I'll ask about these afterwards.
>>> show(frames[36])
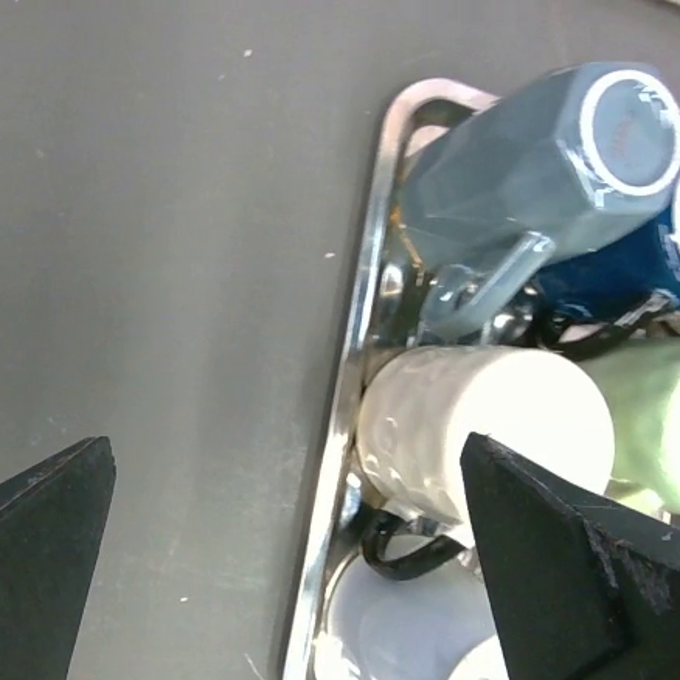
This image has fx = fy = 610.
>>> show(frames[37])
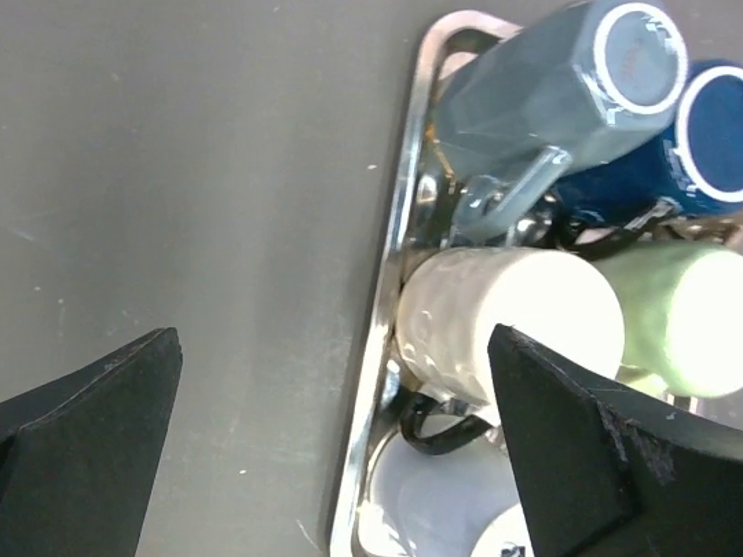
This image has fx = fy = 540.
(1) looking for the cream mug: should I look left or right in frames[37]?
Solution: right
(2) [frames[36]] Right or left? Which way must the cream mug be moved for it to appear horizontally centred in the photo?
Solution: left
